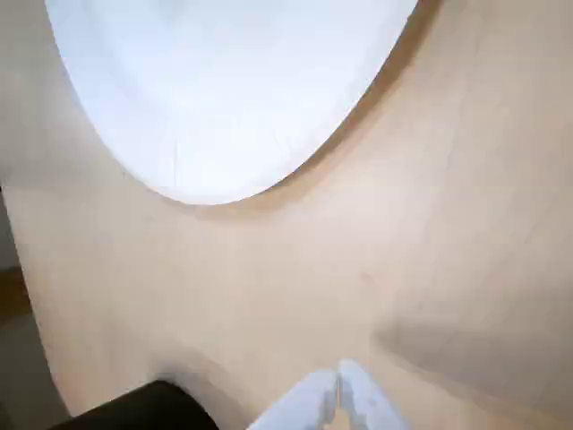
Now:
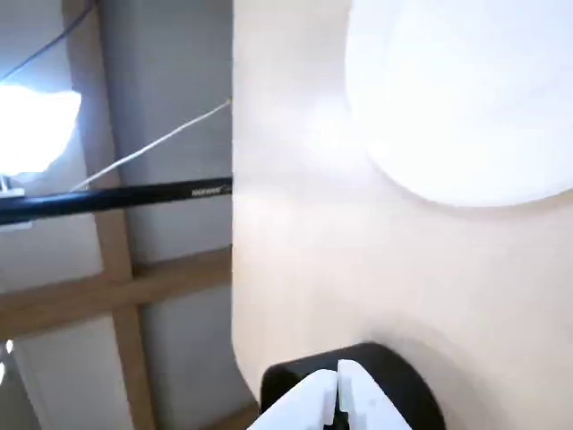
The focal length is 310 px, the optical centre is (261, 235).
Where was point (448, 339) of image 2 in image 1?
[219, 369]
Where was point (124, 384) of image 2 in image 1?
out of view
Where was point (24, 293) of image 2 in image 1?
out of view
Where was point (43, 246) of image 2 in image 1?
out of view
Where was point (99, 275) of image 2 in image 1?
out of view
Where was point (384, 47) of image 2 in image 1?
out of view
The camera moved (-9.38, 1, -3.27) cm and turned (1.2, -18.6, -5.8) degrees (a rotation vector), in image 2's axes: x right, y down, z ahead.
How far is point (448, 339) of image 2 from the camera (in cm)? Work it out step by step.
Same point in image 1: (219, 369)
Lens distortion: small
Corrected for the turn = (219, 369) rotated by (-1.2, 18.6, 5.8) degrees = (307, 377)
Disparity in x = 307 − 448 = -141 px
Pixels from centre = 307 − 261 = 46 px
Depth = (focal length × move right − pixels from centre × move ahead) / disparity = (310 × (-9.38) − 46 × (-3.27)) / (-141) = (-2907.8 − (-150.42)) / (-141) = -2757.38 / (-141) = 19.6 cm
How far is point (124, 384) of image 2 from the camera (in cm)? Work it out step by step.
Same point in image 1: out of view, so can't triangulate
Depth by eye ≈ 87.5 cm
